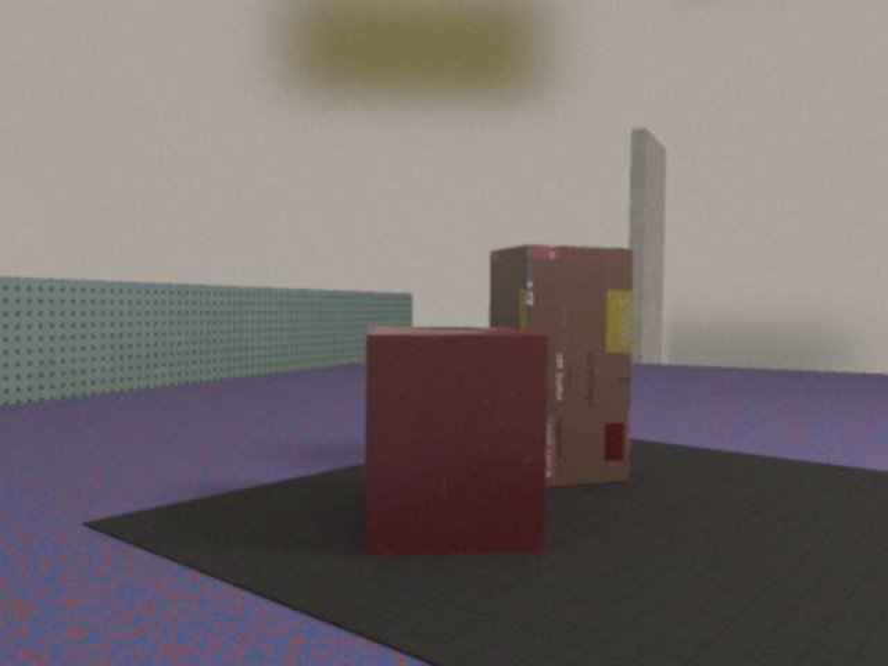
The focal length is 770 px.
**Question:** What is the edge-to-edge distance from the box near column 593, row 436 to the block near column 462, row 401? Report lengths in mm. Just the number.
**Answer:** 14

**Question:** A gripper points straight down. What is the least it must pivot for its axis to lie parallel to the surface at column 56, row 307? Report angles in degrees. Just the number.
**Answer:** 0

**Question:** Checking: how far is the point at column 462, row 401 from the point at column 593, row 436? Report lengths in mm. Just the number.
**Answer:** 123

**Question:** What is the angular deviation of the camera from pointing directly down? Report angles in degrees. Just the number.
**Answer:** 88

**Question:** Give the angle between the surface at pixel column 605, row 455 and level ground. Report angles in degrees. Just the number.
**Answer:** 90

